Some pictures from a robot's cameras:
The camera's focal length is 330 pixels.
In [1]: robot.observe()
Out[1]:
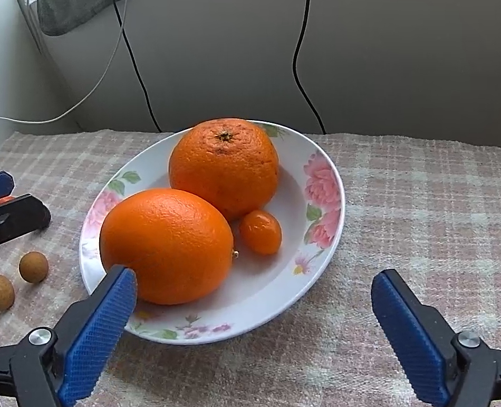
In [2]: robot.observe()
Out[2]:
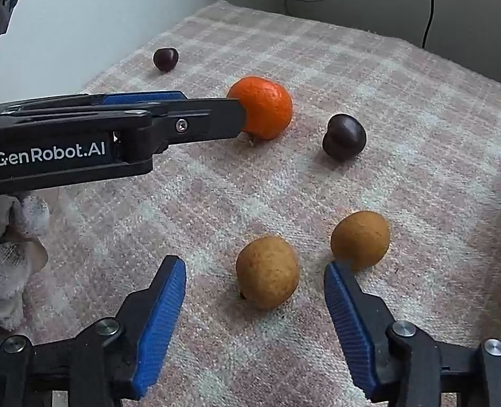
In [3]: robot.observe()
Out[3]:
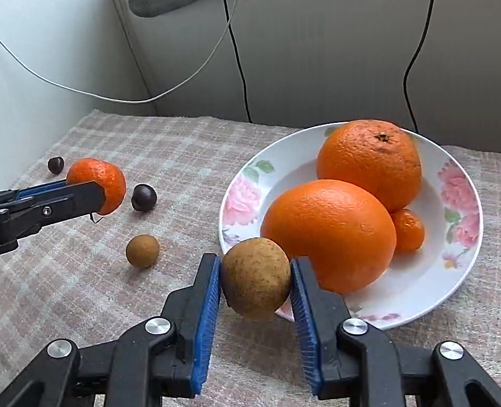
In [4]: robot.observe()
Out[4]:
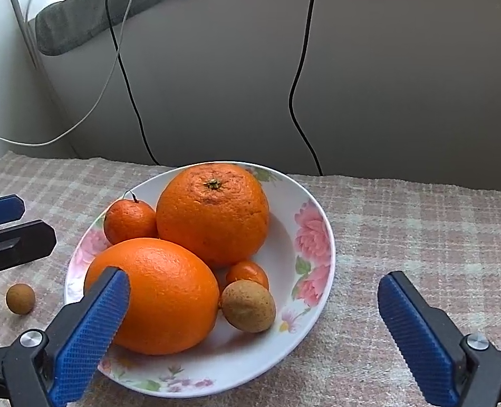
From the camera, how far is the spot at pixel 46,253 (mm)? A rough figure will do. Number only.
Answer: 140
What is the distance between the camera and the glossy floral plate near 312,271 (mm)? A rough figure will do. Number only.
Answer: 180
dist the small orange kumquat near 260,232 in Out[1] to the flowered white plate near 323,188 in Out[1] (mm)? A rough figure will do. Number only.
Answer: 48
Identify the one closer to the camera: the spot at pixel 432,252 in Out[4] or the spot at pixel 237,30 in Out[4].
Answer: spot at pixel 432,252 in Out[4]
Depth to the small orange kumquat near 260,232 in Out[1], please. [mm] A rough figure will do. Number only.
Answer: 191
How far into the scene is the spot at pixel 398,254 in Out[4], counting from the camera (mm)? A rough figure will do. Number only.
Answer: 206
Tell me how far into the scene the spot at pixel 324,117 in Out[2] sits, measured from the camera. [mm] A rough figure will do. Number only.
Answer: 199
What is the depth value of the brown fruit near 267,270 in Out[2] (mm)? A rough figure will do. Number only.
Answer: 126
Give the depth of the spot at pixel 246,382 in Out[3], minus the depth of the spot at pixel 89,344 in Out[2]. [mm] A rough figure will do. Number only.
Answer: 102
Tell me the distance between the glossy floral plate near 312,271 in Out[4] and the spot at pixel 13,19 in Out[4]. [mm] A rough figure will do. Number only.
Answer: 628
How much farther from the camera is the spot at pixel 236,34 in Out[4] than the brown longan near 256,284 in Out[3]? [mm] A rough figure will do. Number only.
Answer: 217
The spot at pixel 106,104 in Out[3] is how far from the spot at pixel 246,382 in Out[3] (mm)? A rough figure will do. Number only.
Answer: 528
